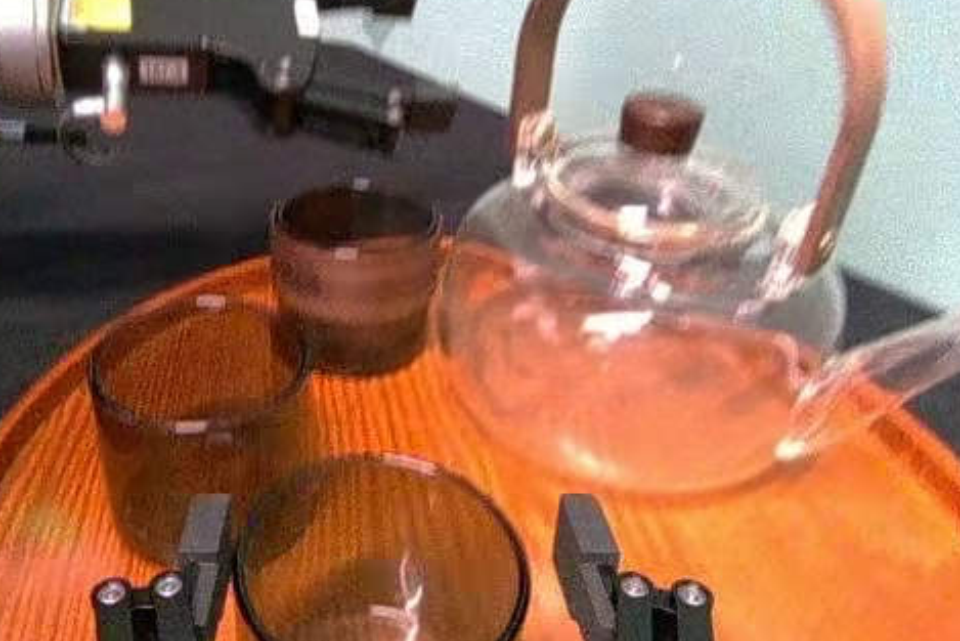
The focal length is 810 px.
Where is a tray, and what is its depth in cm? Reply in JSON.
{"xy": [860, 572], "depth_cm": 25.0}
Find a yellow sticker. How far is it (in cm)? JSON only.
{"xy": [101, 7], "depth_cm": 30.3}
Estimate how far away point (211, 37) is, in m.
0.305
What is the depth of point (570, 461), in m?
0.272
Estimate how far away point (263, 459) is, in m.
0.232
